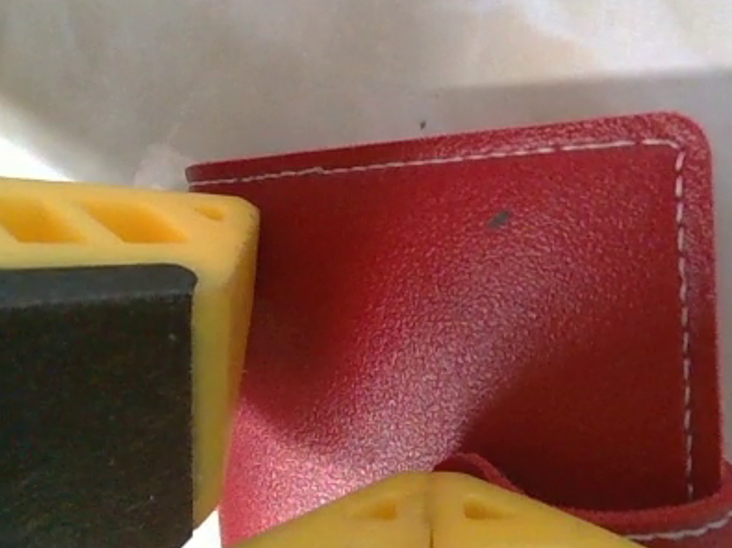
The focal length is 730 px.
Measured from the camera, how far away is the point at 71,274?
2.51 inches

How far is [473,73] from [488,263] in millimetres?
29

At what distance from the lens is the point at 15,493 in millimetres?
63

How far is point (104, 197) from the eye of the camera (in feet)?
0.275

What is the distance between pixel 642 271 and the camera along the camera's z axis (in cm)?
8.0

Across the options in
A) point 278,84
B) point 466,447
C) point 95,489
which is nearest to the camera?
point 95,489

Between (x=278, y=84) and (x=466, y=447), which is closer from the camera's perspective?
(x=466, y=447)

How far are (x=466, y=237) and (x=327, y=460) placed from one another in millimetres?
40

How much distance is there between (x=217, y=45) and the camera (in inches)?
4.88

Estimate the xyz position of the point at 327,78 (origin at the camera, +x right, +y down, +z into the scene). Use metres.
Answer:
(-0.006, -0.031, 0.113)

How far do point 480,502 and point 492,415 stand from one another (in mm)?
13

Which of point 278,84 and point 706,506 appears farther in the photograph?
point 278,84

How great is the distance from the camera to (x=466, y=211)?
0.090 m

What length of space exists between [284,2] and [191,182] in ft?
0.105

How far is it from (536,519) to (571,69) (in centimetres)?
5.6

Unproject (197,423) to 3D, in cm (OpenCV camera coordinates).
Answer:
(-1.7, 1.5, 7.9)

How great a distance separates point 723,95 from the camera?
0.083 metres

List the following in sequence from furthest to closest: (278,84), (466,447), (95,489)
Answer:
(278,84)
(466,447)
(95,489)

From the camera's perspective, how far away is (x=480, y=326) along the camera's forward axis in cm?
9.1

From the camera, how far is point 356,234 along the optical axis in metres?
0.099

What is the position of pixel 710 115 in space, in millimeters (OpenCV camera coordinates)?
(42, -19, 84)

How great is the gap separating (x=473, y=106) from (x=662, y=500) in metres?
0.056
